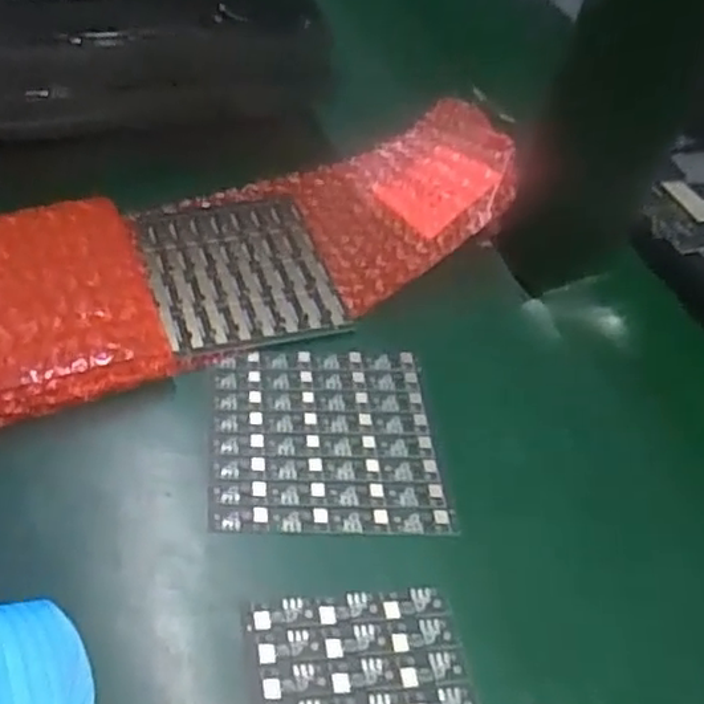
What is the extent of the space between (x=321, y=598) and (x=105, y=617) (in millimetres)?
83

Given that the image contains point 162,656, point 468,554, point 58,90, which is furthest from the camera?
point 58,90

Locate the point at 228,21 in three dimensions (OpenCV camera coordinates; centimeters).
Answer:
(-6.6, -17.8, 41.3)

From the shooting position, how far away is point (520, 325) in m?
0.43

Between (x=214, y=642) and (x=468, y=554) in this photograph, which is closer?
(x=214, y=642)

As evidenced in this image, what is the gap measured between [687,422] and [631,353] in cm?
3.9

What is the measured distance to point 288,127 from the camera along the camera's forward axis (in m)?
0.46

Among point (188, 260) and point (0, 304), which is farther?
point (188, 260)

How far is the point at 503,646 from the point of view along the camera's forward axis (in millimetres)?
329

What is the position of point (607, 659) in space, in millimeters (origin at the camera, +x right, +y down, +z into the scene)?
(90, 111, 336)

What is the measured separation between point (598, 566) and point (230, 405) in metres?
0.17

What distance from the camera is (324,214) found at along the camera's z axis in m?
0.47

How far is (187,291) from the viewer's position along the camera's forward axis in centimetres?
41.5

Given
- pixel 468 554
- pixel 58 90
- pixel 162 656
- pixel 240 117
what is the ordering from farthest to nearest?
1. pixel 240 117
2. pixel 58 90
3. pixel 468 554
4. pixel 162 656

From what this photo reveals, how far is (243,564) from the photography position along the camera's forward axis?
32.8 cm

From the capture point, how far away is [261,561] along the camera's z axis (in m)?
0.33

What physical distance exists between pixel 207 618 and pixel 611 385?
22.5 cm

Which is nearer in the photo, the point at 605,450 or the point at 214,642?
the point at 214,642

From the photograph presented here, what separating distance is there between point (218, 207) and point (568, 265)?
19.3 centimetres

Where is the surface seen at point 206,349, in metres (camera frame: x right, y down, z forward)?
(-0.073, -0.002, 0.392)

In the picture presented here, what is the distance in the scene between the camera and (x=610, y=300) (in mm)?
442

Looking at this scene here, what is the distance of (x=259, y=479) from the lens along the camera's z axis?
0.35 meters

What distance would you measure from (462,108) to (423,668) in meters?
0.32
